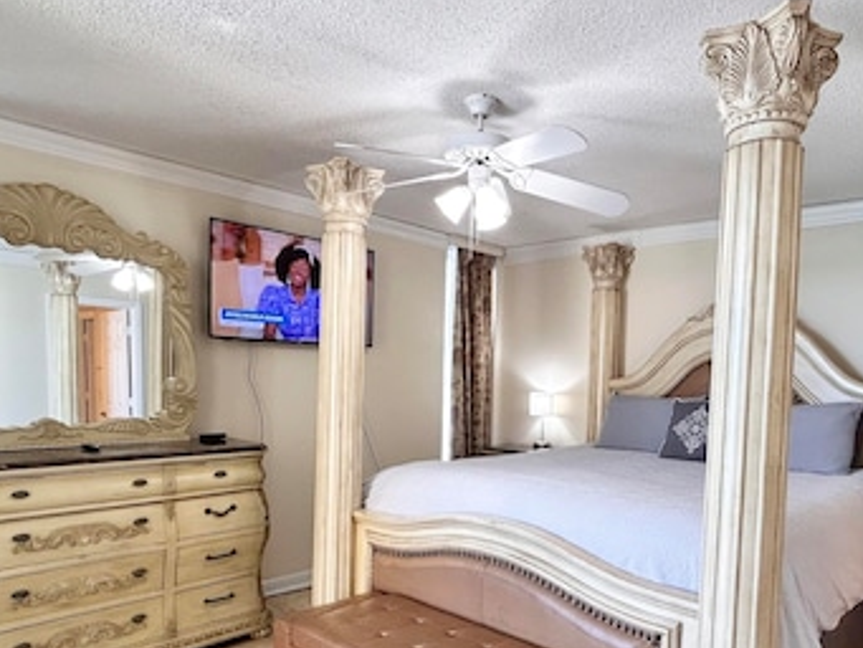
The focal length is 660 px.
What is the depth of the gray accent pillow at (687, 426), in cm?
371.9
